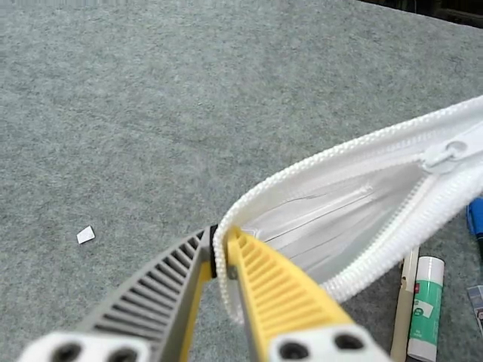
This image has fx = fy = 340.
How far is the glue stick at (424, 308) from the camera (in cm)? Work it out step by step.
Actual size ≈ 2.1 cm
Opposite edges: (413, 307), (440, 310)
Size in pixels = √((440 − 413)² + (310 − 307)²) = 27 px
Depth = focal length × actual size ÷ size in pixels = 340 × 2.1 ÷ 27 = 26.4 cm
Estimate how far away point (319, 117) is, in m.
0.38
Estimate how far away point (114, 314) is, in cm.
8.6
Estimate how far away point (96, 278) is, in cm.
30.0
